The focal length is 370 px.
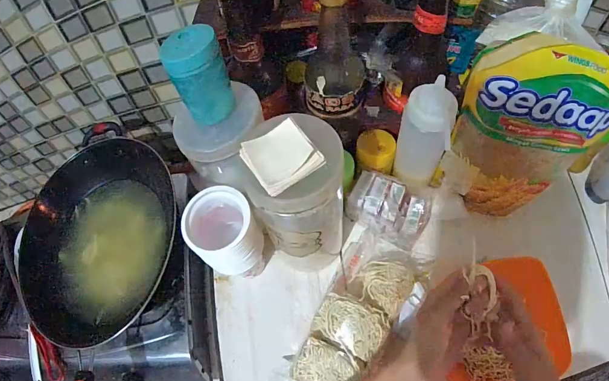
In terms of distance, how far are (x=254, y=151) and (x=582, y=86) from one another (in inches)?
12.48

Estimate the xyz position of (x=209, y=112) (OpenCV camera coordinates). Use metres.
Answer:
(-0.091, -0.075, 0.339)

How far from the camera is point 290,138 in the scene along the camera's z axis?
0.30 metres

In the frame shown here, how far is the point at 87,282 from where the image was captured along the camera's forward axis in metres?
0.53

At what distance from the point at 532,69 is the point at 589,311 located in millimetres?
384

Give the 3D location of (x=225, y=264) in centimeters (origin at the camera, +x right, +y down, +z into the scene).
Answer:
(-8.2, 7.2, 36.8)

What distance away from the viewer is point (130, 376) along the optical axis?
529 mm

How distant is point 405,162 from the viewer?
448mm

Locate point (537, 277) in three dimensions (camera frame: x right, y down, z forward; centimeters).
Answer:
(28.1, 9.9, 37.7)

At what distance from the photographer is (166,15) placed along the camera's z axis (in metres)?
0.48

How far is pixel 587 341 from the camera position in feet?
1.29

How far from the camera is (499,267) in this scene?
0.38 metres

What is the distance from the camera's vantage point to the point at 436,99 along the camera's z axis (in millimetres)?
353

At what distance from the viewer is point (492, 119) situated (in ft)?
1.13
